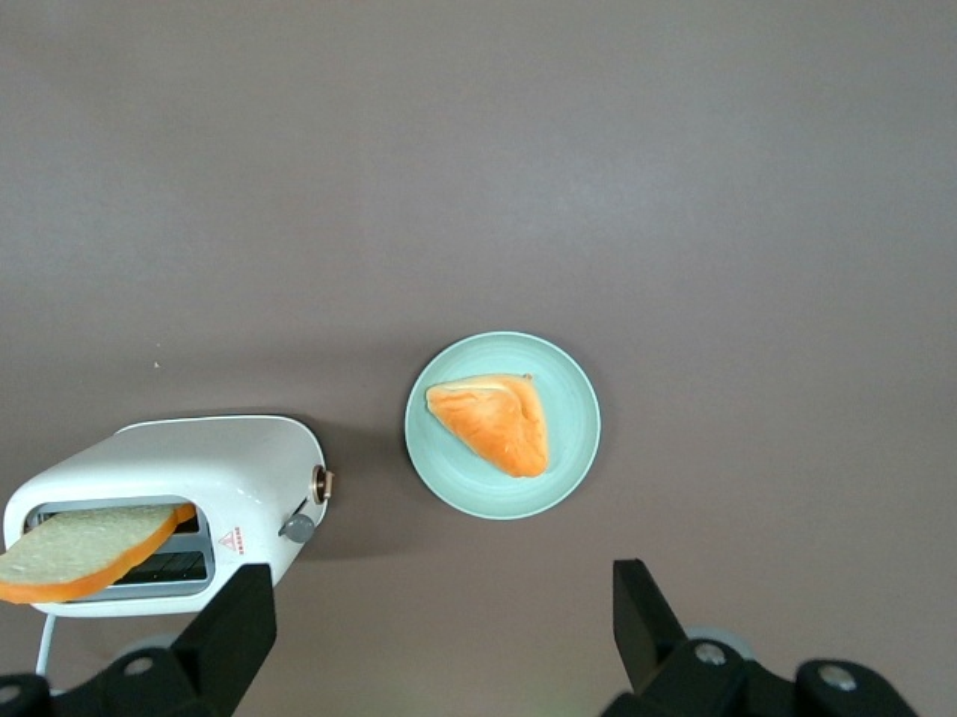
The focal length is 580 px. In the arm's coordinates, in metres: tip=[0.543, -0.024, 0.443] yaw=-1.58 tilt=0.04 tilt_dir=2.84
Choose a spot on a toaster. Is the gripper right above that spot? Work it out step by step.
Toaster: pixel (226, 456)
Spot straight below the gripper: (482, 340)
Offset right in the image ≈ -0.217 m
Offset up in the image ≈ -0.079 m
Image right, in the arm's axes = (cos(yaw), sin(yaw)) = (cos(-1.58), sin(-1.58)) = (-0.009, -1.000)
Image up, in the arm's axes = (-sin(yaw), cos(yaw)) = (1.000, -0.009)
Move = offset right × image right + offset up × image up = -0.217 × (-0.009, -1.000) + (-0.079) × (1.000, -0.009) = (-0.077, 0.218) m
Goal = tip + move = (0.543, -0.024) + (-0.077, 0.218) = (0.466, 0.194) m
Distance to move = √((-0.077)² + 0.218²) = 0.231 m
Lined up (within 0.02 m)? 0.231 ≥ 0.02, so no
